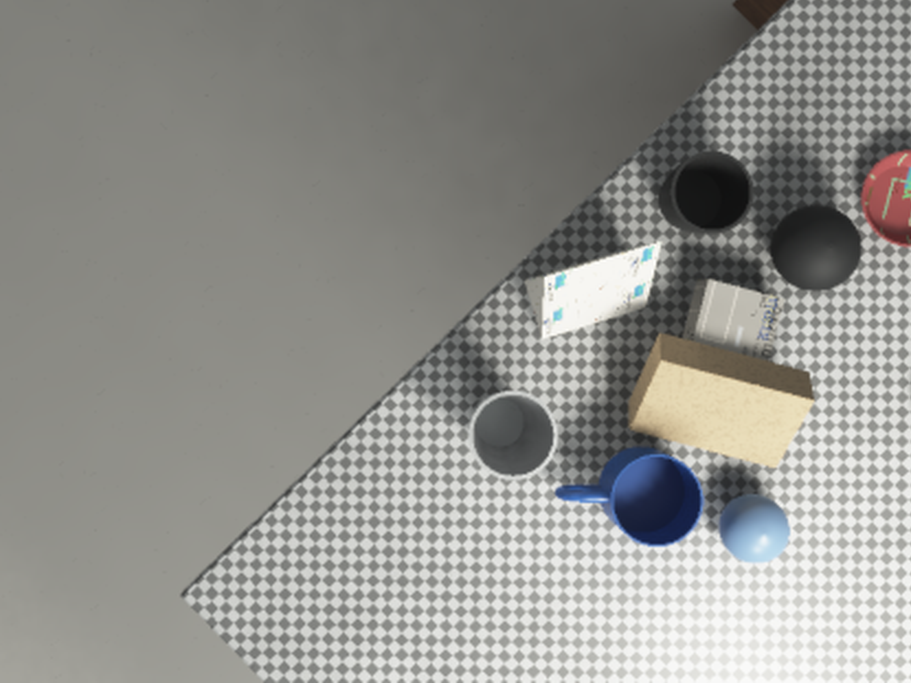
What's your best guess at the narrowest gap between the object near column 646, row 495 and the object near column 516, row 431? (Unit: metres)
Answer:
0.041m.
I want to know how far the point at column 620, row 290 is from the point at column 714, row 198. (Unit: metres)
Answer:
0.130m.
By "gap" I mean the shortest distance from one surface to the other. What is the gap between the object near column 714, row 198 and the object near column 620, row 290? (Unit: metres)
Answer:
0.036m.
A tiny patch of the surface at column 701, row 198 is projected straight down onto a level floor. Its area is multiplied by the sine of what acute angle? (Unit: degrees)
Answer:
90°.
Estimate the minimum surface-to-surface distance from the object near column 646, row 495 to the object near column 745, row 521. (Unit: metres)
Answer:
0.027m.
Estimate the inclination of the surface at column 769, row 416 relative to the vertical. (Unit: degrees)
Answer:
52°.
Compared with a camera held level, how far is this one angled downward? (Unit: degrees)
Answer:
86°.
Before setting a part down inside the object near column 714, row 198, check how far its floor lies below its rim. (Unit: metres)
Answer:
0.066m.
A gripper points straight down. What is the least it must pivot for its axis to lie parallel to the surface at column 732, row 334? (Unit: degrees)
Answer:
90°.
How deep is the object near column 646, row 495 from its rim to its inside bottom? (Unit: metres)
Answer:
0.053m.
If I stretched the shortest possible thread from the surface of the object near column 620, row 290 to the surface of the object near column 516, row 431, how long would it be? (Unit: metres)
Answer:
0.056m.
